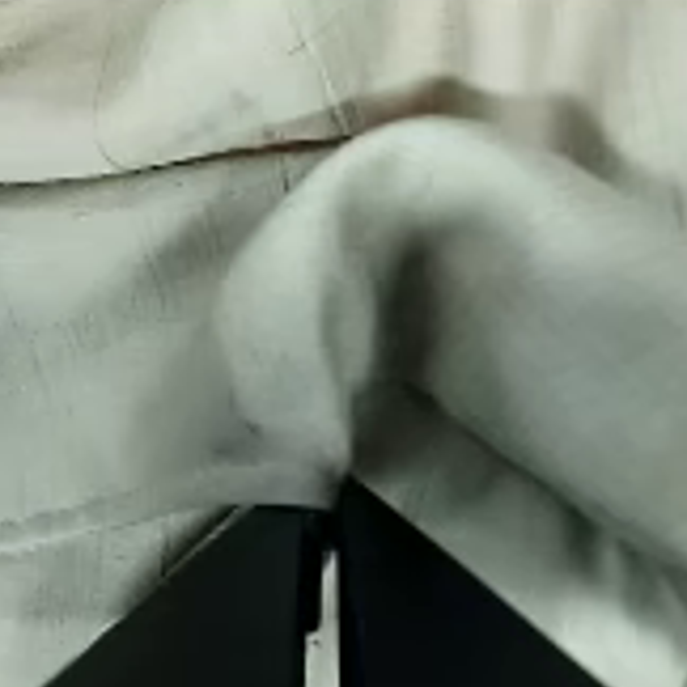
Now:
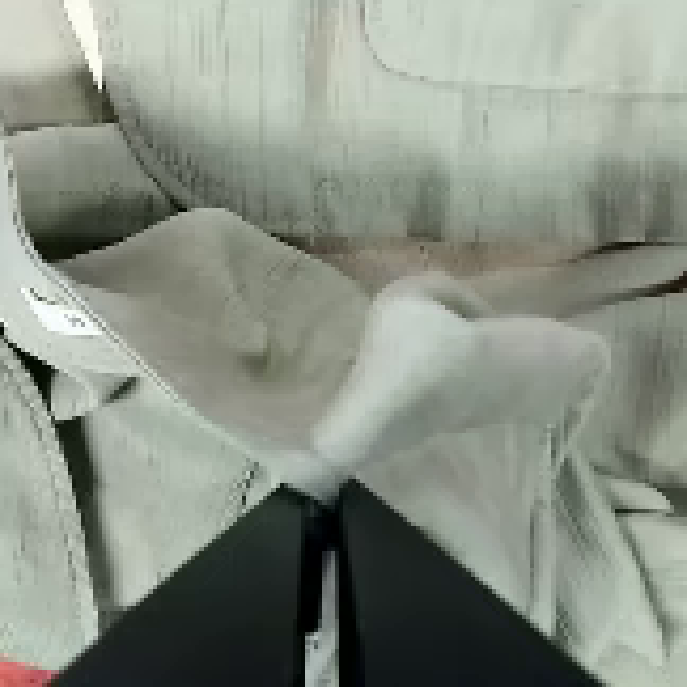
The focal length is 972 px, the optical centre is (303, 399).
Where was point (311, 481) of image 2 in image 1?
moved
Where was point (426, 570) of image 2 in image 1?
on the gripper
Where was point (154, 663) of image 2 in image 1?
on the gripper
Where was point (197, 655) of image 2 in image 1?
on the gripper
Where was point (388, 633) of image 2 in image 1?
on the gripper
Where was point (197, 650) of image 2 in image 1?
on the gripper
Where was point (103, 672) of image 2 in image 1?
on the gripper
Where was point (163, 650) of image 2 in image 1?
on the gripper
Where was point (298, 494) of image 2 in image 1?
on the gripper
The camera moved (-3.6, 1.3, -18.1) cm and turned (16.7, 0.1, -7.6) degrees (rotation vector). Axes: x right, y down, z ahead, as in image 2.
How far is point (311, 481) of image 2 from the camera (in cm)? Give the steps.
Match in image 1: it moved, so can't triangulate
Estimated depth ≈ 15.3 cm
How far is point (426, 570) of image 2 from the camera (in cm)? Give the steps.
Match in image 1: it moves with the camera, so can't triangulate
Estimated depth ≈ 12.6 cm
